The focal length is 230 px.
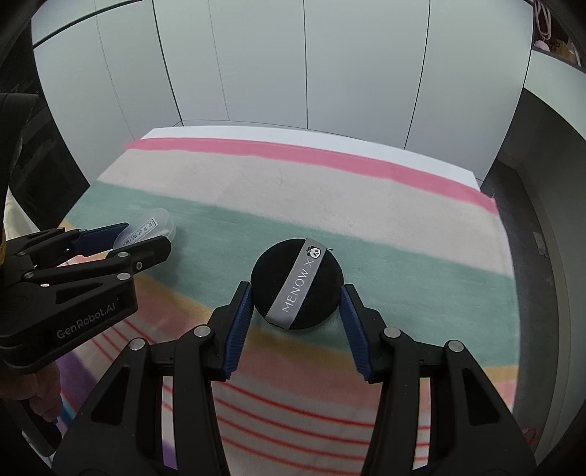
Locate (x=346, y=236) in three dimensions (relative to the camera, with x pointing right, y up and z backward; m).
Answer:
(0.037, -0.004, -0.158)

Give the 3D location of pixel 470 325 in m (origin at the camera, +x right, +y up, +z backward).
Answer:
(0.120, -0.064, -0.108)

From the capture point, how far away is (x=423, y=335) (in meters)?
0.110

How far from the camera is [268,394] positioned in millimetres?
97

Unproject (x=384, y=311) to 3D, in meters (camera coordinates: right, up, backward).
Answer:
(0.055, -0.049, -0.123)

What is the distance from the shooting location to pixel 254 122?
109.6cm

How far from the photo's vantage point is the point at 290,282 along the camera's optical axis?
0.116 m

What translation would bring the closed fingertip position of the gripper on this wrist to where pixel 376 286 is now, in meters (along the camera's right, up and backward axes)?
(0.051, 0.001, -0.004)

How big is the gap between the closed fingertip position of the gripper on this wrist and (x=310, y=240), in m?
0.032

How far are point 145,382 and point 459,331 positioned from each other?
0.548 ft

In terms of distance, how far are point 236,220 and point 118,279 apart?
11.4 cm

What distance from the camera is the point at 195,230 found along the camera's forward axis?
0.545 ft

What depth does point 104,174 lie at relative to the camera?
239mm

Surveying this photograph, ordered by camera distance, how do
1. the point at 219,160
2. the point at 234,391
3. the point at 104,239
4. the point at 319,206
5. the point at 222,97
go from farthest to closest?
the point at 222,97
the point at 219,160
the point at 319,206
the point at 104,239
the point at 234,391

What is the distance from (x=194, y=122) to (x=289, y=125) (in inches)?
26.21

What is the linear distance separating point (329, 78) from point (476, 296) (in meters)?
0.944

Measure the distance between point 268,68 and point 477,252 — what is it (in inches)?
41.30

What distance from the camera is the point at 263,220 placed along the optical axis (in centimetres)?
17.0

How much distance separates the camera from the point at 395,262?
0.468ft

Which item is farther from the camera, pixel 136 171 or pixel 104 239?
pixel 136 171

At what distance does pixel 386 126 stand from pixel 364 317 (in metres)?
0.979

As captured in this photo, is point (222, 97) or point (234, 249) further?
point (222, 97)

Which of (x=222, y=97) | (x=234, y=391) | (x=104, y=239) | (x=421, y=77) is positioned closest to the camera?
(x=234, y=391)

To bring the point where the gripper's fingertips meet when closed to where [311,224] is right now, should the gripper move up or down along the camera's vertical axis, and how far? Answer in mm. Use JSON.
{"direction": "up", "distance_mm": 41}

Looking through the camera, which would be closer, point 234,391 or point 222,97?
point 234,391

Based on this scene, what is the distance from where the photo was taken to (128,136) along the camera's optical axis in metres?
0.923

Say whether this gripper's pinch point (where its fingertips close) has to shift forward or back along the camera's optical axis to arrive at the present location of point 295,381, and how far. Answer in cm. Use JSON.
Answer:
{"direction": "back", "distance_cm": 2.8}
